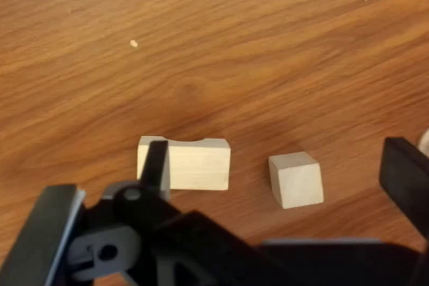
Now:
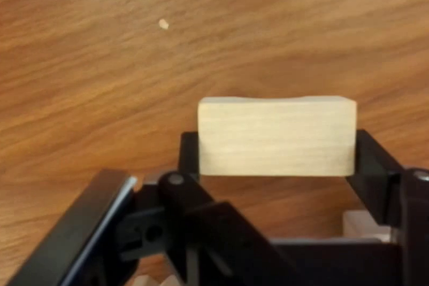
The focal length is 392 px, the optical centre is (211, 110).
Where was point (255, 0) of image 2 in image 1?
[198, 22]
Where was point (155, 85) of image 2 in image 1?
[132, 87]
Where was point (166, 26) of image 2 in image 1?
[135, 45]
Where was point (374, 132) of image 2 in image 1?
[283, 104]
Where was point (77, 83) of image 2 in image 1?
[73, 91]
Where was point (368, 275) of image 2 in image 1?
on the gripper
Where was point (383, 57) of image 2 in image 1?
[284, 56]
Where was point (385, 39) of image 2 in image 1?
[285, 44]
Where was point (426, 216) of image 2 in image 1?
on the gripper
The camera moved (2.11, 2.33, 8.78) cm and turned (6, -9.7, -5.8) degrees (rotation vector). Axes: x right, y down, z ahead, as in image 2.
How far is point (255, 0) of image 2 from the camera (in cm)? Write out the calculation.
In image 1: (198, 22)
Lens distortion: small
With the camera's turn undone = (198, 22) rotated by (-6, 9.7, 5.8) degrees = (271, 66)
Parallax in y = 66 − 0 = 66 px
Pixels from centre = 66 − 110 = -44 px
Depth = (focal length × move down − pixels from centre × move ahead) / parallax = (392 × 2.33 − (-44) × 8.78) / 66 = (913.36 − (-386.32)) / 66 = 1299.68 / 66 = 19.7 cm
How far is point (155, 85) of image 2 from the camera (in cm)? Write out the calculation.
In image 1: (132, 87)
Lens distortion: small
With the camera's turn undone = (132, 87) rotated by (-6, 9.7, 5.8) degrees = (200, 124)
Parallax in x = 200 − 155 = 45 px
Pixels from centre = 200 − 211 = -11 px
Depth = (focal length × move right − pixels from centre × move ahead) / parallax = (392 × 2.11 − (-11) × 8.78) / 45 = (827.12 − (-96.58)) / 45 = 923.7 / 45 = 20.5 cm
